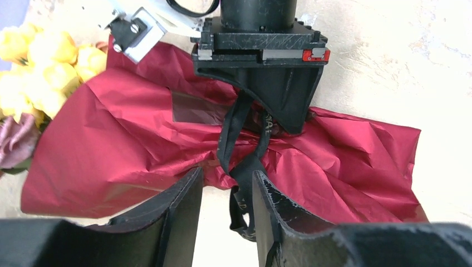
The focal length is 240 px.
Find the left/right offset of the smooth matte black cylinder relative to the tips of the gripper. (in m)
0.014 metres right

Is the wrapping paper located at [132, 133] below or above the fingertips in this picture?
Above

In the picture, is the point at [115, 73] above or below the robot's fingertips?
Above

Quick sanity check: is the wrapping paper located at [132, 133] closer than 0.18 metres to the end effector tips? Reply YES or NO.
YES

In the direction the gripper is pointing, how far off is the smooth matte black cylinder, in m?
Around 0.084 metres

